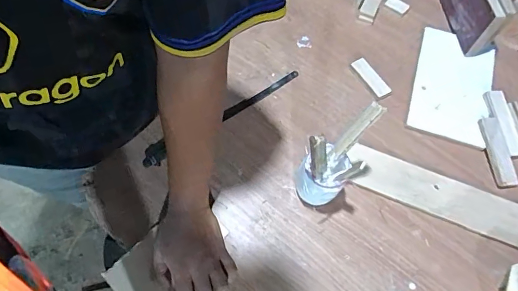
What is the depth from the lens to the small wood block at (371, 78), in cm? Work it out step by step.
Edges: (355, 60), (386, 96)
Physical size across the view ~ 8.2 cm
Size in pixels = sqrt((386 - 355)**2 + (96 - 60)**2) = 48 px
Focal length ~ 400 px
Distance = focal length * physical size / size in pixels = 400 * 8.2 / 48 = 68.3 cm
